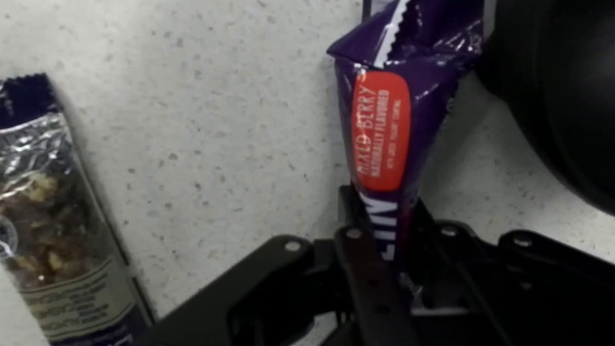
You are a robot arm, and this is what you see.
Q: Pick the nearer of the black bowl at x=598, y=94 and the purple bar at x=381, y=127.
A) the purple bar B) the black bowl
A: A
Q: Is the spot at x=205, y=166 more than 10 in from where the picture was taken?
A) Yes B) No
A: B
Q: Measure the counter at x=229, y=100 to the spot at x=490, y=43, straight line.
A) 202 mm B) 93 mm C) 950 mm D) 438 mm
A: B
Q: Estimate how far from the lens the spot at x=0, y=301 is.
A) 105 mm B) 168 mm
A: B
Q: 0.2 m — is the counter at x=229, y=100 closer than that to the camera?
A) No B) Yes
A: B
